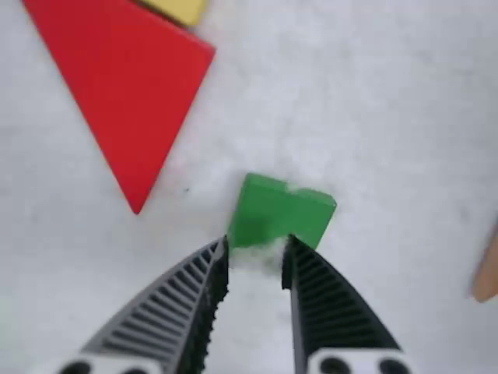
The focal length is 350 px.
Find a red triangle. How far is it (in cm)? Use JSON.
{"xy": [124, 85], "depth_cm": 11.1}
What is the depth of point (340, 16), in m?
0.112
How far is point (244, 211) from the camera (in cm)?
13.3
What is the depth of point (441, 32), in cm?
11.4
